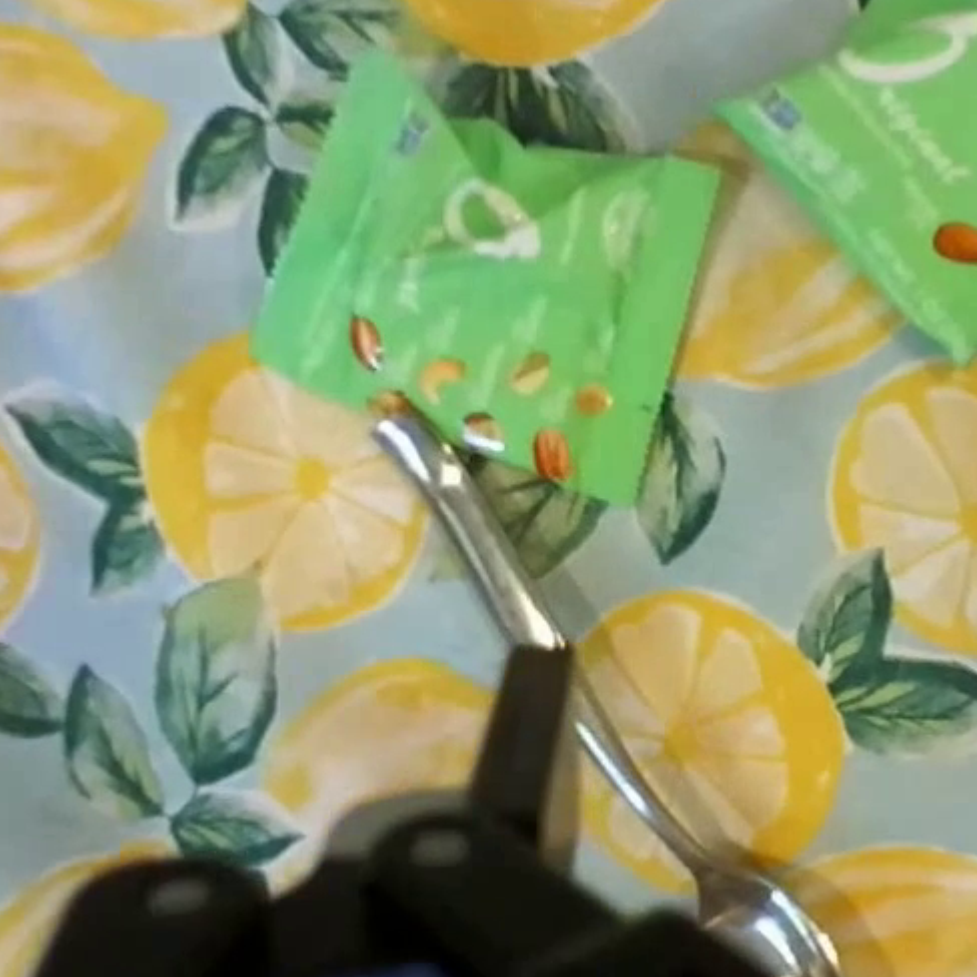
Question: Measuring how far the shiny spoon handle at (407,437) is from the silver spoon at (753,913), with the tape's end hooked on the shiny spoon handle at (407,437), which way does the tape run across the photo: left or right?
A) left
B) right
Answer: B)

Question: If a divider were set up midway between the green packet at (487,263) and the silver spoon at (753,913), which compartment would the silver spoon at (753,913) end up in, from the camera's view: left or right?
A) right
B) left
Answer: A)

